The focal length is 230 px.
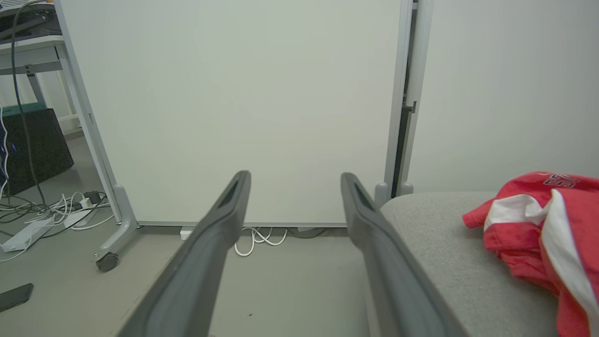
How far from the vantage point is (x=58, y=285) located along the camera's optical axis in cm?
71.8

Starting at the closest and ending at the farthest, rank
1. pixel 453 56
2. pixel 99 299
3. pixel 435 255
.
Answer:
pixel 435 255, pixel 453 56, pixel 99 299

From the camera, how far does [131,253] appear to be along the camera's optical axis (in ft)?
2.779

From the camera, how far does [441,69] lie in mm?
609

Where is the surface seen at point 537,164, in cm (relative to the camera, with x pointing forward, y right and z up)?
(68.6, 75.9, 1.1)

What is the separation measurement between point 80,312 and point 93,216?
2.037ft

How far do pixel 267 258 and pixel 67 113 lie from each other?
277.1 cm

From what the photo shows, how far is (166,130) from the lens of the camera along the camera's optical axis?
74.7 cm

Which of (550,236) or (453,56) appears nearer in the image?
(550,236)

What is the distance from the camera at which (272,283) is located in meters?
0.708

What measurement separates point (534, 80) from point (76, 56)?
1345mm

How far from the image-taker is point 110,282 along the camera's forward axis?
729 mm

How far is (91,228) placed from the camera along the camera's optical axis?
101.1 centimetres

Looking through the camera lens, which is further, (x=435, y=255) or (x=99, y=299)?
(x=99, y=299)

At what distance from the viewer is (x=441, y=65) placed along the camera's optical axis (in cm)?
60.6

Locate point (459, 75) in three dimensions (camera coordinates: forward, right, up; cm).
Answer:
(61.0, 44.4, 25.4)

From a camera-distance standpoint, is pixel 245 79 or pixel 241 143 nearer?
pixel 245 79

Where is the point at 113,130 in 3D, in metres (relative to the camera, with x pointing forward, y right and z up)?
(0.762, -0.624, 0.127)

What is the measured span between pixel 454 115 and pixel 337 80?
1.175ft

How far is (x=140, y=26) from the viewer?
24.81 inches

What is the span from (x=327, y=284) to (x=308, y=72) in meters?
0.632

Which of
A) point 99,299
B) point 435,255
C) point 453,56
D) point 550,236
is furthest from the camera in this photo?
point 99,299

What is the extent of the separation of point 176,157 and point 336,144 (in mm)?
542
